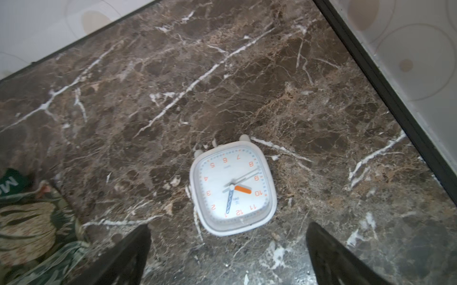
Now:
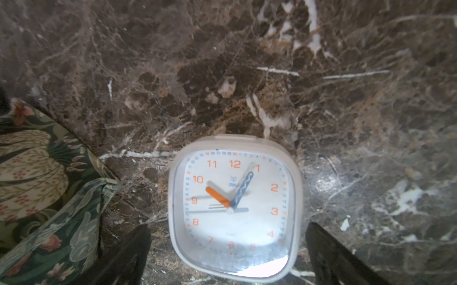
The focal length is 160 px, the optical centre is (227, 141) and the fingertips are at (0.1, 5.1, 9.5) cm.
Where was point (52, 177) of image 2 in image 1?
[46, 236]
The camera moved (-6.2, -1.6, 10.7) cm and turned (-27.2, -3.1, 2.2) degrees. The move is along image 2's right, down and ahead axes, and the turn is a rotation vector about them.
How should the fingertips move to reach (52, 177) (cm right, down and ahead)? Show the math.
Same point in image 1: (46, 236)
Lens distortion: small, but non-square pixels can throw off triangulation
Depth by eye ≈ 14.6 cm
Right of the camera ≈ -16.0 cm
Down from the camera ≈ 3.1 cm
From the fingertips = (right, down, depth) - fingertips = (-16.0, 3.1, 14.6) - (0.1, 5.1, 9.5) = (-16.1, -2.0, 5.1) cm
Is that point where the fingertips would close? no
